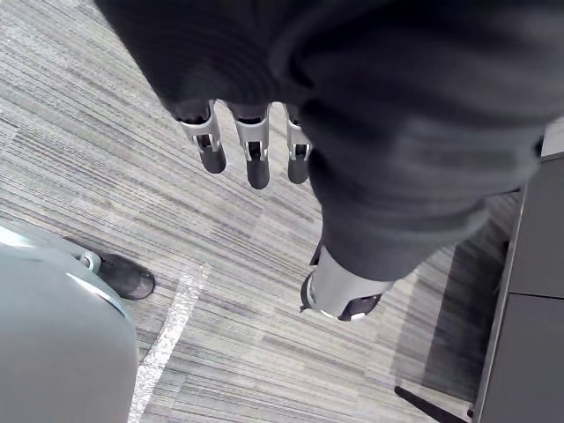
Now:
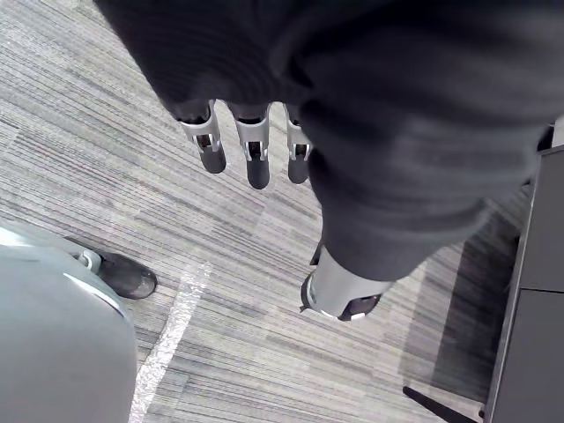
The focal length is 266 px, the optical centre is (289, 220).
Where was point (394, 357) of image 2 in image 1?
[386, 357]
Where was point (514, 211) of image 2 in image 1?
[504, 216]
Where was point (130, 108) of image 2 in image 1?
[131, 109]
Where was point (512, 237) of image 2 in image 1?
[501, 242]
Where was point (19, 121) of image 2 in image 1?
[19, 120]
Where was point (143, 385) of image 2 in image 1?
[140, 385]
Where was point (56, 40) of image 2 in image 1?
[57, 38]
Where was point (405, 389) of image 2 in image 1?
[397, 388]
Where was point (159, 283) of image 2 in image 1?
[158, 284]
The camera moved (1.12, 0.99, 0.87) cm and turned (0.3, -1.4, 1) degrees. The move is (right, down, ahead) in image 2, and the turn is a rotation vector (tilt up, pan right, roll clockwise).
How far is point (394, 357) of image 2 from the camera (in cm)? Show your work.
Match in image 1: (386, 357)
Lens distortion: small
Without the rotation = (386, 357) rotated by (-0.3, 1.4, -1) degrees = (396, 358)
Shift in x = 396 − 394 = 2 px, too small to triangulate
Depth ≈ 79.8 cm
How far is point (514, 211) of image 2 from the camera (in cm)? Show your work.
Match in image 1: (504, 216)
Lens distortion: small
Without the rotation = (504, 216) rotated by (-0.3, 1.4, -1) degrees = (515, 213)
Shift in y = 213 − 211 = 2 px, too small to triangulate
Depth ≈ 103.6 cm
